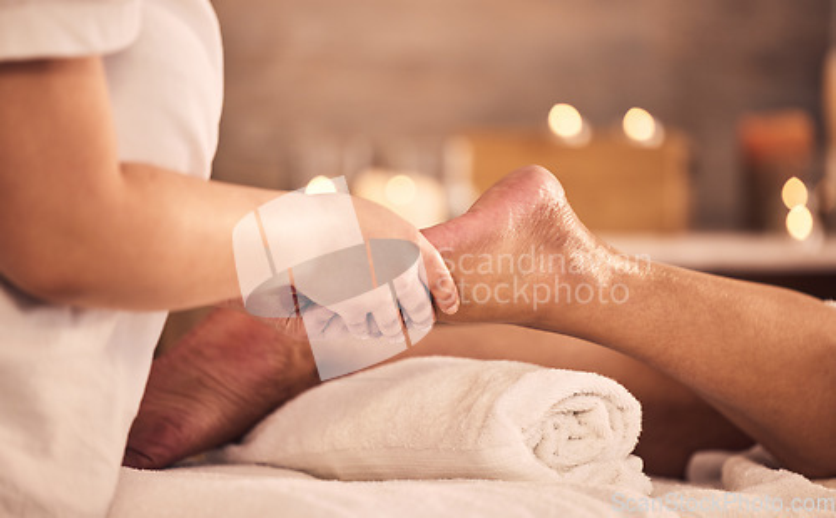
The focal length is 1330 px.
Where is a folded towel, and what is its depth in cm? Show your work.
Pixel: (457, 425)
Edges: (216, 458), (637, 425)
Apparent size = √((637 - 216)² + (458 - 425)²) = 422 px
True size ≈ 34.0 cm
Depth = focal length × true size / apparent size = 1330 × 34.0 / 422 = 107.2 cm
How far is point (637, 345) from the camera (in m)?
1.141
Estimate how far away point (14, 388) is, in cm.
92.1
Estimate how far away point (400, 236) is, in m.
0.989
